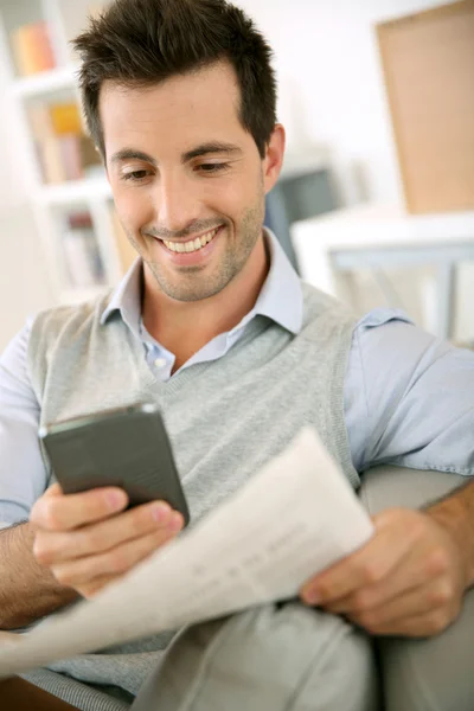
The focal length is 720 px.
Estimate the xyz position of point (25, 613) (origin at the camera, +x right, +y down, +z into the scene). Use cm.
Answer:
(-25, 30, 84)

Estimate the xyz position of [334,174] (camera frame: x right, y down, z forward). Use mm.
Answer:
(345, -638, 2531)

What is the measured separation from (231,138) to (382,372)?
0.39m

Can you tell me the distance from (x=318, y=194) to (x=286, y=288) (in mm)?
1534

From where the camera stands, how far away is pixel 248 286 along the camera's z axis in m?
1.09

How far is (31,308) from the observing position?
10.3 ft

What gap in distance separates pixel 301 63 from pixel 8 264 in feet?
4.77

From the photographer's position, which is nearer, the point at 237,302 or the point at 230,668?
the point at 230,668

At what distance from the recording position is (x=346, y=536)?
1.76 ft

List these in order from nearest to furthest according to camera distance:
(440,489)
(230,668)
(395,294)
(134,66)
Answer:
(230,668), (440,489), (134,66), (395,294)

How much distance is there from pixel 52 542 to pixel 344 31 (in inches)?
85.1

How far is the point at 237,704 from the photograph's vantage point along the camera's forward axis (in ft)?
1.78

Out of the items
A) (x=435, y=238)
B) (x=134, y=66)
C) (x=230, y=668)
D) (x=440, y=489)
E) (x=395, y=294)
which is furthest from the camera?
(x=395, y=294)

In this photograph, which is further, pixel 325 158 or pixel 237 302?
pixel 325 158

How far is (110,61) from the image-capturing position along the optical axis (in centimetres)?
100

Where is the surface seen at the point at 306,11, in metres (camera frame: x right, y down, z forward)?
(0.23, -1.16, 2.41)

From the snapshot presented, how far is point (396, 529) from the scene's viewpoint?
58 centimetres

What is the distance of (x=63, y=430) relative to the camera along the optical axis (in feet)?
1.93

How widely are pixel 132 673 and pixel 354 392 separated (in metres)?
0.42

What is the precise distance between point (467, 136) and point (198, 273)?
2.24ft

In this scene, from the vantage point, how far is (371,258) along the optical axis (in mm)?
1614

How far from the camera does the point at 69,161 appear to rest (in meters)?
2.86

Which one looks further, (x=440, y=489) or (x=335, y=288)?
(x=335, y=288)
